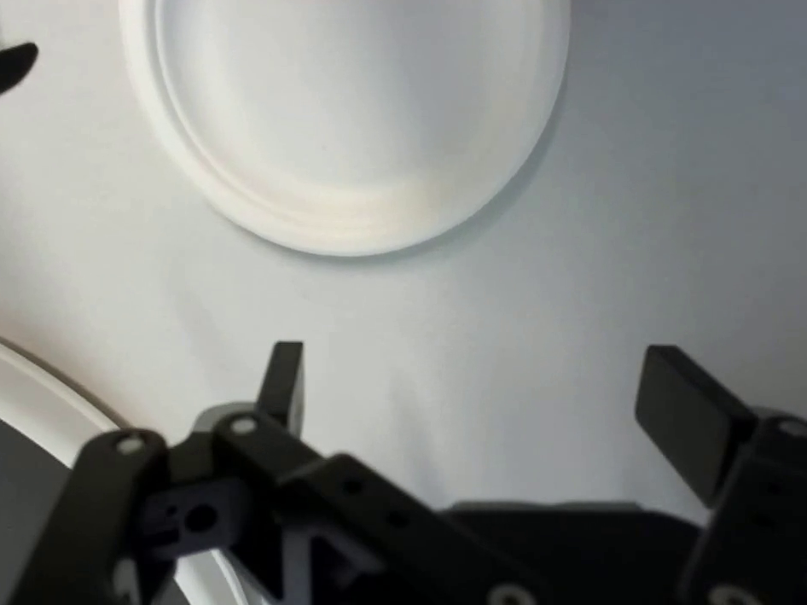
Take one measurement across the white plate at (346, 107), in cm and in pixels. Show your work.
Real span ≈ 14.2 cm
Edge pixels: (153, 122), (546, 122)
Apparent span = 546 - 153 = 393 px
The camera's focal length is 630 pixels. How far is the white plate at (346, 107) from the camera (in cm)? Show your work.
Depth = focal length * real span / apparent span = 630 * 14.2 / 393 = 22.8 cm
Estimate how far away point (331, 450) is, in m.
0.295
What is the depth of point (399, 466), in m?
0.297
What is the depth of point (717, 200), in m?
0.236
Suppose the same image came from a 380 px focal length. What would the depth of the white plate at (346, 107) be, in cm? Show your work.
Depth = focal length * real span / apparent span = 380 * 14.2 / 393 = 13.7 cm
